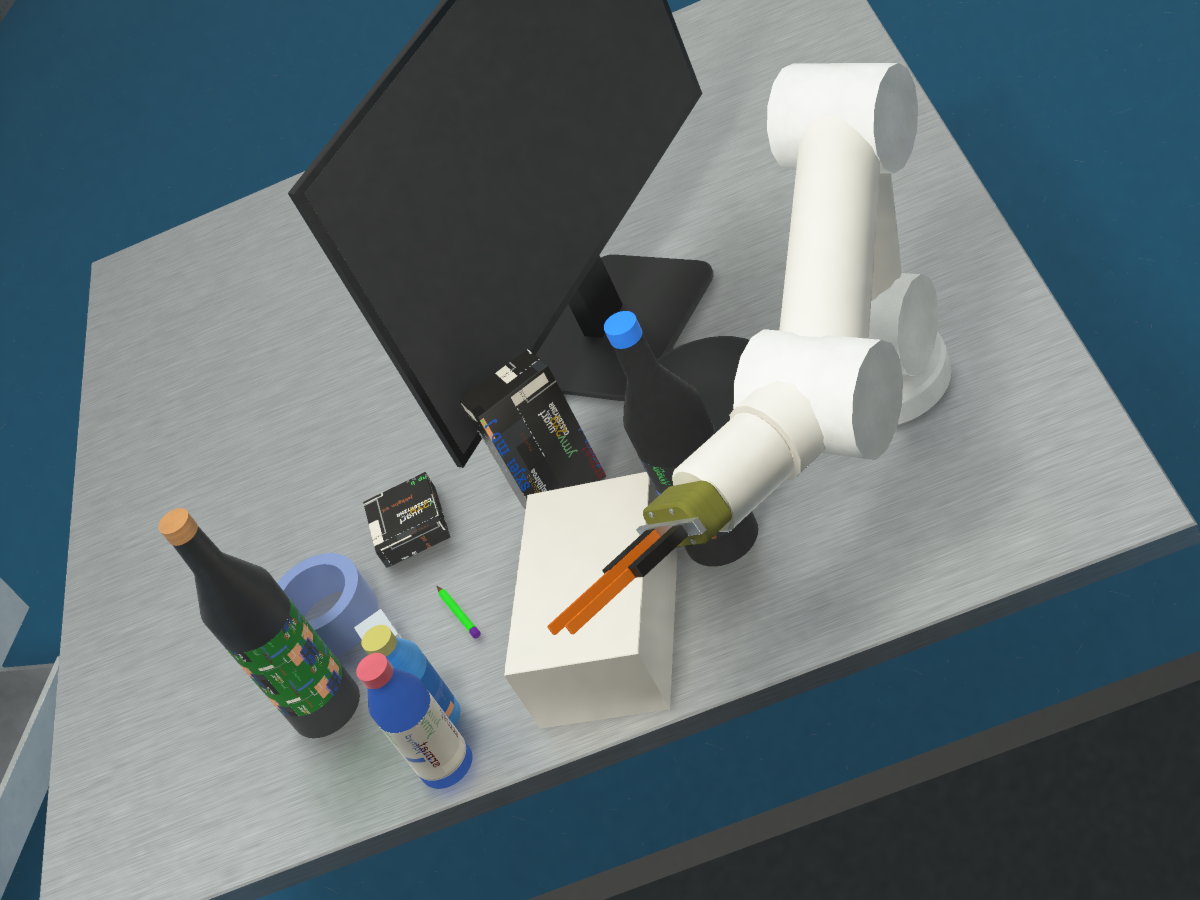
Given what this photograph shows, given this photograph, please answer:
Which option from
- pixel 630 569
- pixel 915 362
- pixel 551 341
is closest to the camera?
pixel 630 569

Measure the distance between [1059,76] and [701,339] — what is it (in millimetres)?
1647

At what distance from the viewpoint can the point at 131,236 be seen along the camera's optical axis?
3.988 meters

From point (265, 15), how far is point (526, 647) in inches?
133.38

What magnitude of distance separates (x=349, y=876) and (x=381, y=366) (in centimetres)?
86.2

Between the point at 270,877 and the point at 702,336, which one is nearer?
the point at 270,877

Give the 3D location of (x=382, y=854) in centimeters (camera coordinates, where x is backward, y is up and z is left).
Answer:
(-249.7, -60.3, 32.4)

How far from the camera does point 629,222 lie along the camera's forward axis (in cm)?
207.4

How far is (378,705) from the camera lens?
1.502 metres

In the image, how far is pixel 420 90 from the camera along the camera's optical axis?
1.597 metres

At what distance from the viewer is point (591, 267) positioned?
1.891 m

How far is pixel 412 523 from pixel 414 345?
0.247m

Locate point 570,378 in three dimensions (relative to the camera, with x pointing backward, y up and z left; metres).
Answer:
(-1.899, 0.081, 0.033)

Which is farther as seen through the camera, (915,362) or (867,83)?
(915,362)

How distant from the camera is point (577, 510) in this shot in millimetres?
1636

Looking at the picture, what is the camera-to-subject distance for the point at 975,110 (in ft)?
10.436

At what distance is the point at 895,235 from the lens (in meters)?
1.610

